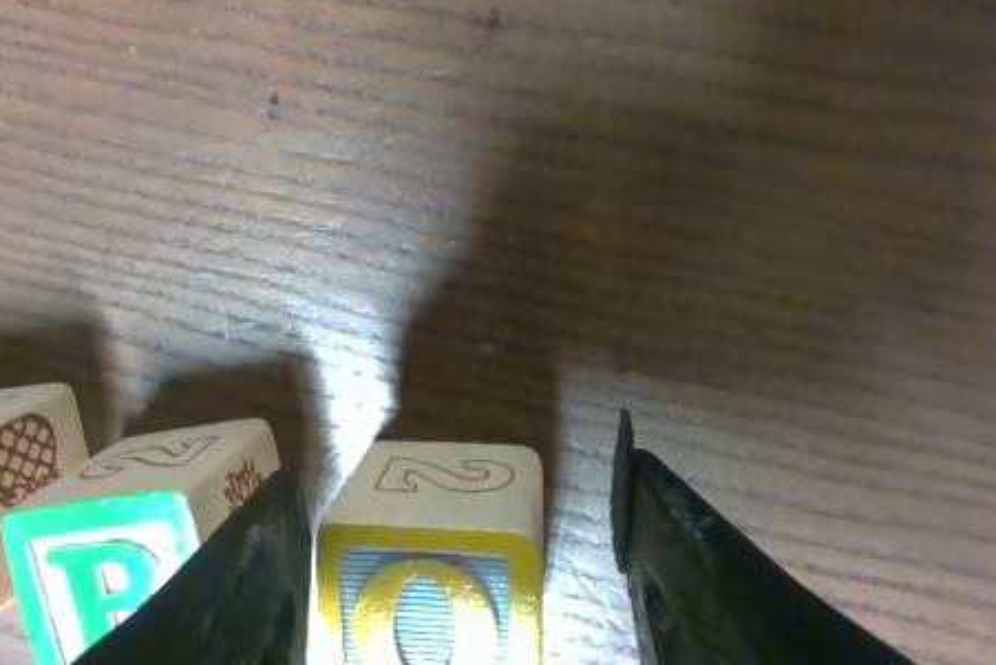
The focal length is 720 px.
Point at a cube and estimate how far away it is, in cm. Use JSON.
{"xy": [433, 524], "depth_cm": 9.2}
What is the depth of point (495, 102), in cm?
11.4
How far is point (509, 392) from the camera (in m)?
0.119
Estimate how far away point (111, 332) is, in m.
0.128
